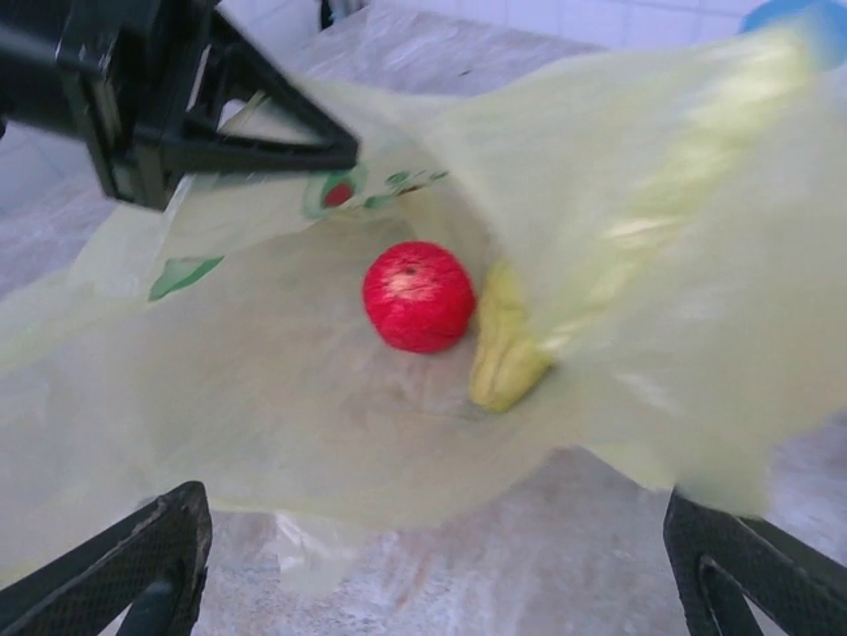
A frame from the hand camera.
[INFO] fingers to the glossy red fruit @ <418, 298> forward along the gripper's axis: 18.3 centimetres
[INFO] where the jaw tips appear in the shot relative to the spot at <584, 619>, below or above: above
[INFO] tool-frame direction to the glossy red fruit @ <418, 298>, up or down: down
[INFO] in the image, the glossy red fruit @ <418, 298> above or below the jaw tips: above
